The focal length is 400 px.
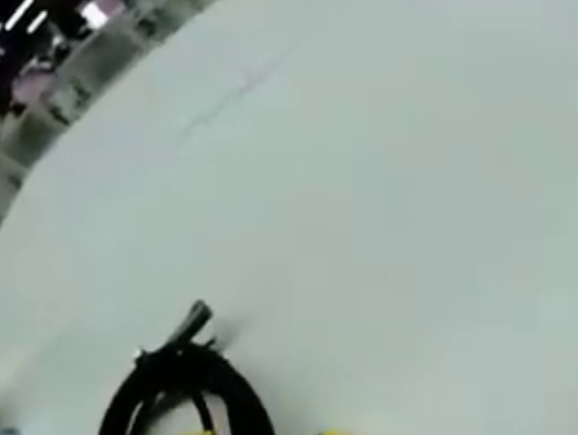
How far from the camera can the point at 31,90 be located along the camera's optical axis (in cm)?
239.2

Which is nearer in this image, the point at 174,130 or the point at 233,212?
the point at 233,212

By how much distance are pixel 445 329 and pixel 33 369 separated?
319mm

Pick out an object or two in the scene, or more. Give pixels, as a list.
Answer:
- cable [182, 388]

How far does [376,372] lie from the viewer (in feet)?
0.422

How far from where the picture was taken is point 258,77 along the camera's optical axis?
34.9 cm

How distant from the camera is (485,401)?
10.2cm

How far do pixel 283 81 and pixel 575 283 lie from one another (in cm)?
26.0

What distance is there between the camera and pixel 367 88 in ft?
0.778

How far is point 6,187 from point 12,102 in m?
0.828

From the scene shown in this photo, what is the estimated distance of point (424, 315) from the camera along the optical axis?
0.433ft

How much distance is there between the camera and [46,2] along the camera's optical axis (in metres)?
2.342

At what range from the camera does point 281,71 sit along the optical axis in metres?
0.326

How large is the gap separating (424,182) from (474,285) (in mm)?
55

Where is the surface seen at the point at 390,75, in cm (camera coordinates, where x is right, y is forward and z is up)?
(6.3, 23.3, 8.7)

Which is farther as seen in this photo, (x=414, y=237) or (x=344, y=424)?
(x=414, y=237)

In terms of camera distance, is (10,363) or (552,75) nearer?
(552,75)

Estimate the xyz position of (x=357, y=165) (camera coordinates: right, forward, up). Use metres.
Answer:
(0.034, 0.199, 0.026)
